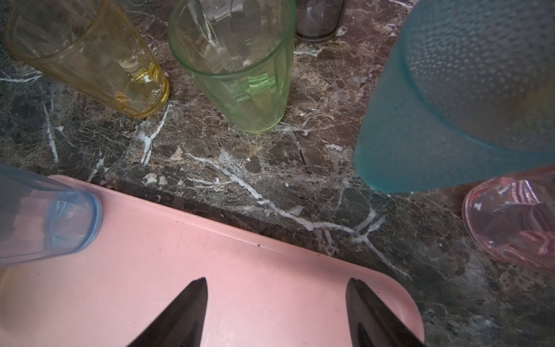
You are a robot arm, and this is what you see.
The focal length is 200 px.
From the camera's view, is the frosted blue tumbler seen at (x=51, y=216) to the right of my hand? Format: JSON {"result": false}
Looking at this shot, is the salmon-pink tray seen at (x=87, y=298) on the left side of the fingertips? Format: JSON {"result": true}
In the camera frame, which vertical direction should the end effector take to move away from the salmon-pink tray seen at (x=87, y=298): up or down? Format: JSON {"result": "up"}
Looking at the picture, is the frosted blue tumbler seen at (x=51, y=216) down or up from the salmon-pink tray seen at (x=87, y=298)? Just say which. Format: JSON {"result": "up"}
